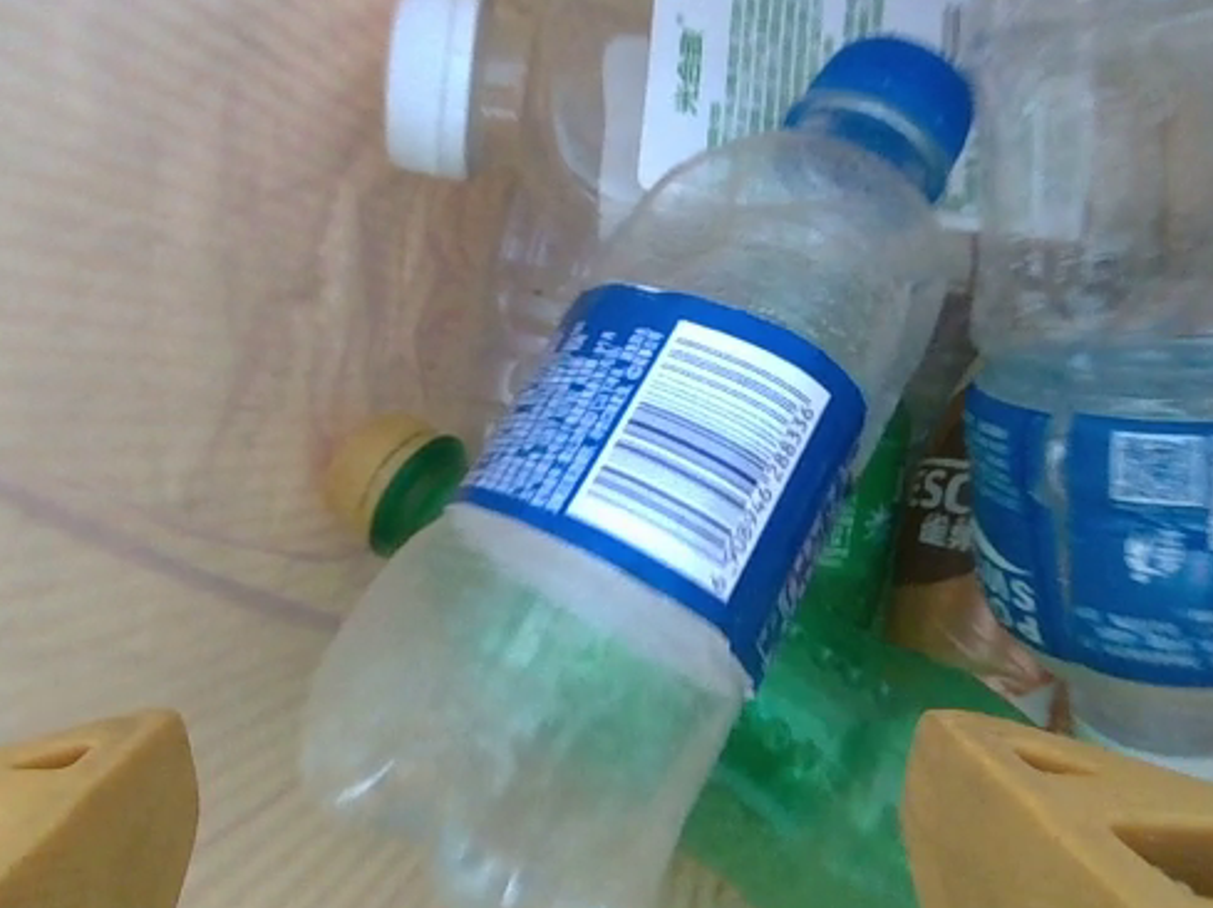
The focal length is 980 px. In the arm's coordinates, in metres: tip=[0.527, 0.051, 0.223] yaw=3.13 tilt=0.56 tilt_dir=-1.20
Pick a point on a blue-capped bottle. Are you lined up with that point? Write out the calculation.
Blue-capped bottle: at (529, 695)
Where the gripper would land: (614, 673)
Gap right in the picture ≈ -0.011 m
Gap up in the picture ≈ -0.004 m
Picture right, in the arm's axes = (cos(yaw), sin(yaw)) = (cos(3.13), sin(3.13)) = (-1.000, 0.012)
Picture up, in the arm's axes = (-sin(yaw), cos(yaw)) = (-0.012, -1.000)
Move = gap right * picture right + gap up * picture up = -0.011 * (-1.000, 0.012) + (-0.004) * (-0.012, -1.000) = (0.011, 0.004) m
Goal = tip + move = (0.527, 0.051) + (0.011, 0.004) = (0.538, 0.055) m
Length of the move = sqrt(0.011^2 + 0.004^2) = 0.012 m
Lined up (within 0.02 m)? 0.012 < 0.02, so yes
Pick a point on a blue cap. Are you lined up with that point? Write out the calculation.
Blue cap: at (891, 73)
Where the gripper would land: (614, 673)
Gap right in the picture ≈ 0.042 m
Gap up in the picture ≈ 0.094 m
Picture right, in the arm's axes = (cos(yaw), sin(yaw)) = (cos(3.13), sin(3.13)) = (-1.000, 0.012)
Picture up, in the arm's axes = (-sin(yaw), cos(yaw)) = (-0.012, -1.000)
Move = gap right * picture right + gap up * picture up = 0.042 * (-1.000, 0.012) + 0.094 * (-0.012, -1.000) = (-0.043, -0.093) m
Goal = tip + move = (0.527, 0.051) + (-0.043, -0.093) = (0.484, -0.042) m
Length of the move = sqrt((-0.043)^2 + (-0.093)^2) = 0.102 m
Lined up (within 0.02 m)? 0.102 >= 0.02, so no
